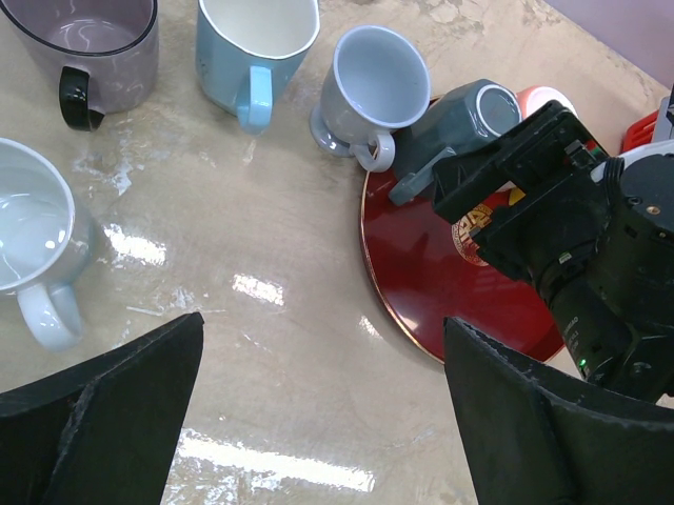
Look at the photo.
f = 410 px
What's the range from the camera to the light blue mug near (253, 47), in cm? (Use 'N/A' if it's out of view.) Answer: about 27.8 cm
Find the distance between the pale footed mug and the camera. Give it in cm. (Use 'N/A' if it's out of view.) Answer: about 35.7 cm
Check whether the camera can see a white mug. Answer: yes
